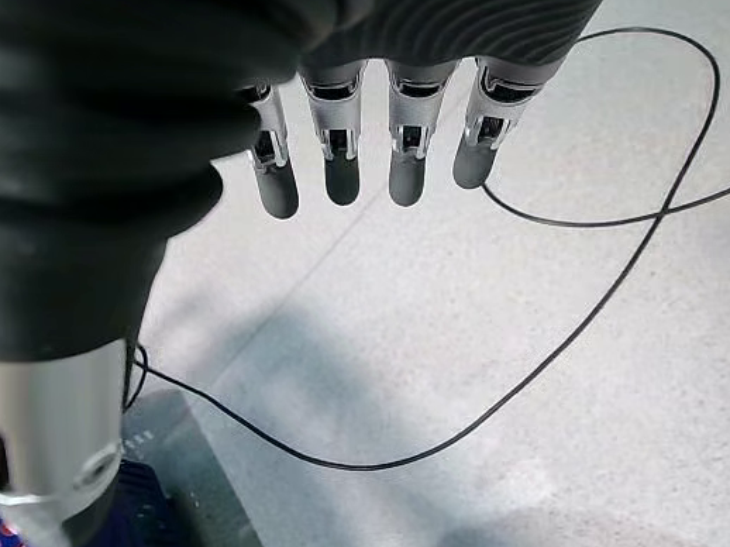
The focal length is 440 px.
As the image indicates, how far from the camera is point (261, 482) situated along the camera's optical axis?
1.782ft

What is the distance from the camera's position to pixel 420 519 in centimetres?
45.5

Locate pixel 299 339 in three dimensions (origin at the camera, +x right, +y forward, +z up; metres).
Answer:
(-0.094, 0.633, -0.095)

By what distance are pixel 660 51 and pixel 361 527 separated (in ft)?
2.424

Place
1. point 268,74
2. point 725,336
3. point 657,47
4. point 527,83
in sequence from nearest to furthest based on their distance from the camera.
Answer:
point 268,74, point 527,83, point 725,336, point 657,47

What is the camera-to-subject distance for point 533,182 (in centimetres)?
61.3

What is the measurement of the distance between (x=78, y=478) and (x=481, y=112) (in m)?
0.149

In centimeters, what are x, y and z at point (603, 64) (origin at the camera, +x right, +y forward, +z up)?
(34.7, 66.7, 30.2)

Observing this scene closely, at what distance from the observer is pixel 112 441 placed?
0.078 m

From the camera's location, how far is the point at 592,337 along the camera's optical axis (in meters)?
0.483

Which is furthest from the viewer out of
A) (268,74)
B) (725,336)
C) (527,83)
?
(725,336)

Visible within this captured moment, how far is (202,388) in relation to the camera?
65.8cm

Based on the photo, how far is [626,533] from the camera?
15.31 inches

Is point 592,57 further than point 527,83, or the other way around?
point 592,57

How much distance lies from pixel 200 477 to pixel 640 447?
0.523 meters

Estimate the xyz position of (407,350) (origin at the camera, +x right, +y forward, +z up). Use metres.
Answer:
(0.055, 0.558, -0.099)

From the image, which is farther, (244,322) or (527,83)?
(244,322)

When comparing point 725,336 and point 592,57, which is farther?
point 592,57

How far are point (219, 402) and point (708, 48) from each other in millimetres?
827

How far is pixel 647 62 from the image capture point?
2.097 feet

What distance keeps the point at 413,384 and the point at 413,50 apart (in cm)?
46.9

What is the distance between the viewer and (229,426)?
605mm

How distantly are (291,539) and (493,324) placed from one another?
344 millimetres
